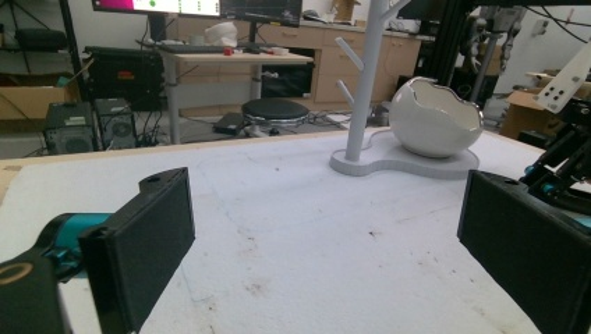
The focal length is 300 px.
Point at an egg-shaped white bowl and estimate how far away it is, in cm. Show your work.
Position in the image: (435, 121)
Opposite edges: (392, 101), (473, 141)
Span in pixels = sqrt((473 - 392)^2 + (141 - 101)^2) = 90 px
Physical span: about 12.5 cm
Depth = focal length * physical span / span in pixels = 300 * 12.5 / 90 = 41.7 cm
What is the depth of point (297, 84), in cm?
306.4
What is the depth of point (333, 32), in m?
2.96
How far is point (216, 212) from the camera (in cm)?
30.3
